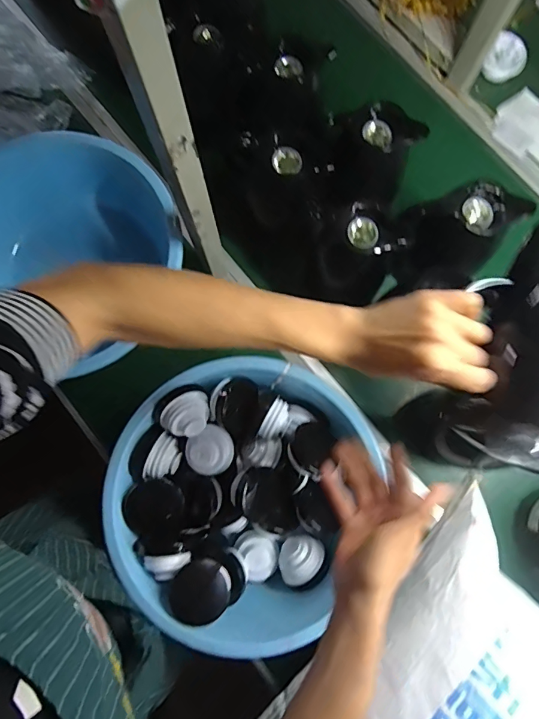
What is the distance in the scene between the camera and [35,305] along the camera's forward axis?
0.283 metres

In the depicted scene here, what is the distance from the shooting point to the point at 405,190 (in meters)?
0.689

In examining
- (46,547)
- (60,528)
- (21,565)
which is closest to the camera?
(21,565)

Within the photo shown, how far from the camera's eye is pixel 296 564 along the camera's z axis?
61.4 cm

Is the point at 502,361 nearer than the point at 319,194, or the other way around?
the point at 502,361

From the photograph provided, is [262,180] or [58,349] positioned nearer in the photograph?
[58,349]

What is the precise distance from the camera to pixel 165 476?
2.021 ft

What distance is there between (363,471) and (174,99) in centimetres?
38.6

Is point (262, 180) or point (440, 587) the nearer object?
point (440, 587)

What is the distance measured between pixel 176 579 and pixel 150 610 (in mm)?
47

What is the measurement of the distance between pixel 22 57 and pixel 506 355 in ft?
2.955

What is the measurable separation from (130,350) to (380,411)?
414 millimetres

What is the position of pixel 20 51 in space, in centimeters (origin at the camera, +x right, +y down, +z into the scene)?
(-42.8, -52.9, 74.2)

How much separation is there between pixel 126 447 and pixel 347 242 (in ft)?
1.349

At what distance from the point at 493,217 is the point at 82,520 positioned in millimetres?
713

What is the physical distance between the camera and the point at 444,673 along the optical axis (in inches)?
18.14

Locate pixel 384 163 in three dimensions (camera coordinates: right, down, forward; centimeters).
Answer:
(17.4, -29.6, 65.4)

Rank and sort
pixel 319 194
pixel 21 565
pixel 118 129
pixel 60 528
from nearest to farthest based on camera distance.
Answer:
1. pixel 21 565
2. pixel 60 528
3. pixel 319 194
4. pixel 118 129

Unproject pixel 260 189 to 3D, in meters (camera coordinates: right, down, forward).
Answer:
(-0.014, -0.261, 0.662)

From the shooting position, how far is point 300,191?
650 mm

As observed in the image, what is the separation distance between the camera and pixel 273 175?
2.127ft

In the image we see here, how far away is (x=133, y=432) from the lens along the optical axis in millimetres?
584

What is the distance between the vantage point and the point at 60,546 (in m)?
0.520
